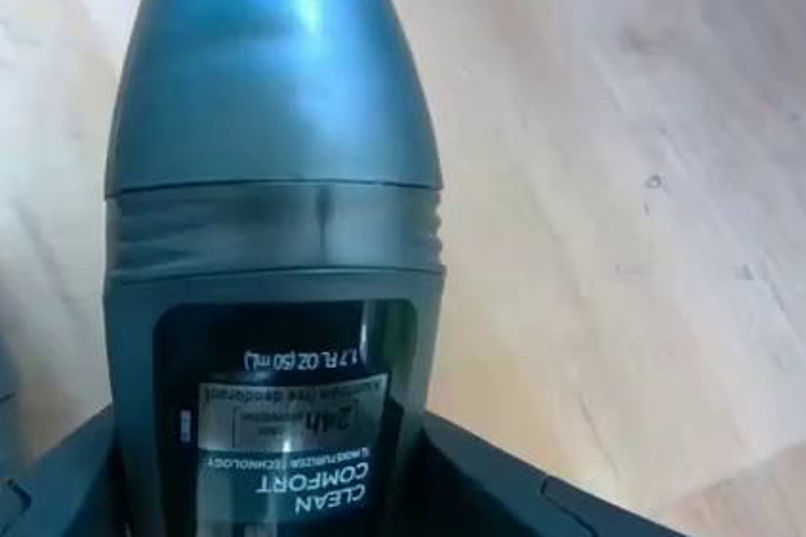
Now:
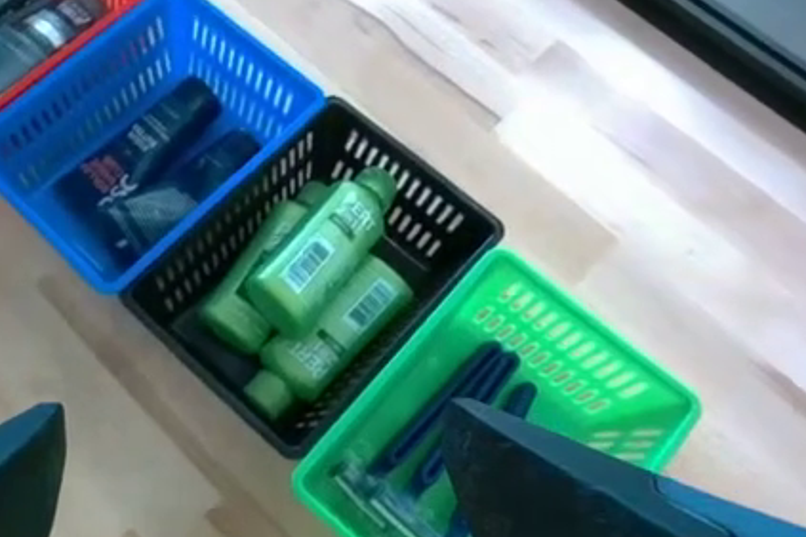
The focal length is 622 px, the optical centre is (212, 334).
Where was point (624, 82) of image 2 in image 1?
out of view
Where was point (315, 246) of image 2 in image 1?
out of view
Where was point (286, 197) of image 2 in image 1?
out of view
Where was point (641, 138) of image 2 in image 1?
out of view
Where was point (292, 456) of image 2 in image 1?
out of view
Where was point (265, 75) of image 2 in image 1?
out of view
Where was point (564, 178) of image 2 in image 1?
out of view
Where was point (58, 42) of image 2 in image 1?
out of view
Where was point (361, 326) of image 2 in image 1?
out of view
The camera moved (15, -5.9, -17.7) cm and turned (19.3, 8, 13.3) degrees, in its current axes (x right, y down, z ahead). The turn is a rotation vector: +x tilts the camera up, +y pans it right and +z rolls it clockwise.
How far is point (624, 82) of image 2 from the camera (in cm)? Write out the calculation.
In image 1: out of view, so can't triangulate
Depth by eye ≈ 38.2 cm
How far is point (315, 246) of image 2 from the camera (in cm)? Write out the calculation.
In image 1: out of view, so can't triangulate
Depth by eye ≈ 29.1 cm
